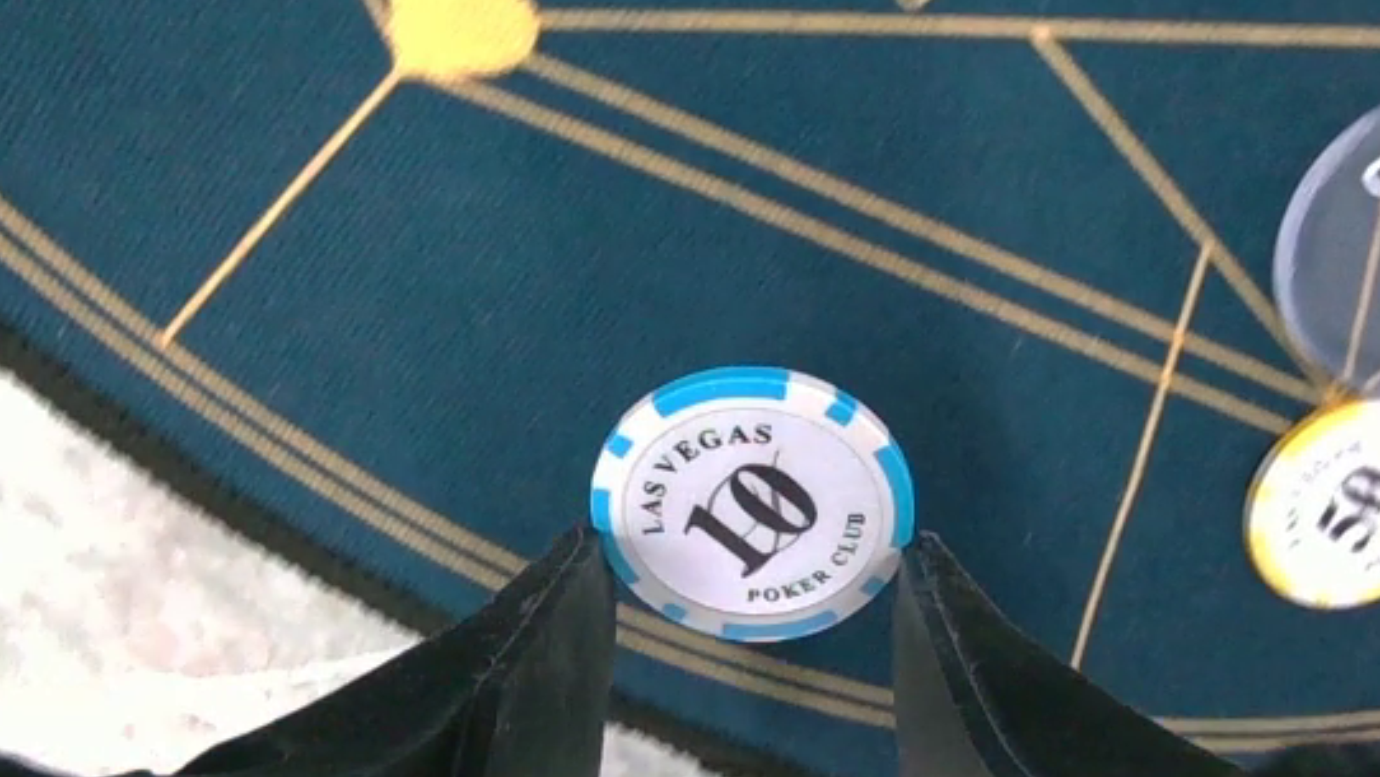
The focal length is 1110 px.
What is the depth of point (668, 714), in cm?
20.6
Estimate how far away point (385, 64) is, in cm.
15.9
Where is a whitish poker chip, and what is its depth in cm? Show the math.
Location: (749, 485)
Edge pixels: (591, 504), (912, 504)
Apparent size = 912 - 591 = 321 px
True size: about 4.0 cm
Depth = focal length * true size / apparent size = 1110 * 4.0 / 321 = 13.8 cm
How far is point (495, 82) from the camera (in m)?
0.161
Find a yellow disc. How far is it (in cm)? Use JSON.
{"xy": [1358, 490], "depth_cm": 19.5}
